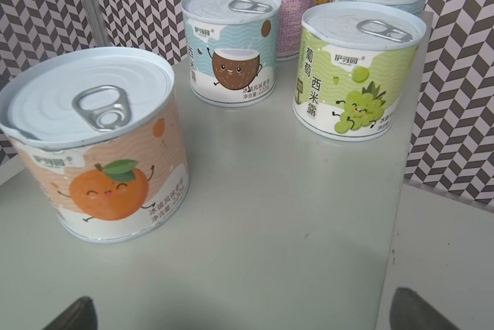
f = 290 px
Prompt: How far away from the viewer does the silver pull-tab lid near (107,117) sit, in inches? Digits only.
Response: 4.7

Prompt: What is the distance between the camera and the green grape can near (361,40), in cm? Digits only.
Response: 16.2

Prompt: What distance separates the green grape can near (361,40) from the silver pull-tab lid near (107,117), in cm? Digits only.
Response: 13.9

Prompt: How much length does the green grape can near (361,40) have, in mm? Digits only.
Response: 90

